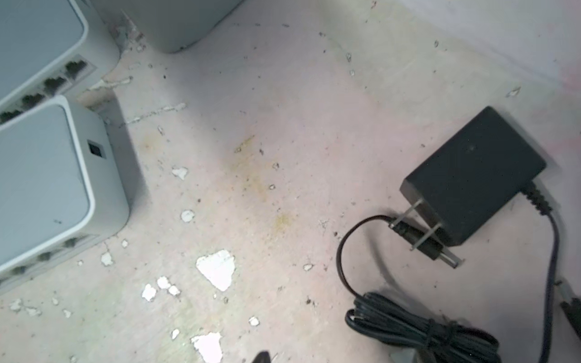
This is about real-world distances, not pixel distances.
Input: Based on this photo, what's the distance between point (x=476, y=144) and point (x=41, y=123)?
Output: 21.3 centimeters.
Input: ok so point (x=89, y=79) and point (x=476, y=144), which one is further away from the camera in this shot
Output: Point (x=89, y=79).
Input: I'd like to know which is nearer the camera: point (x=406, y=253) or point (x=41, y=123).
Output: Point (x=406, y=253).
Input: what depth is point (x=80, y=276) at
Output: 18.2 centimeters.
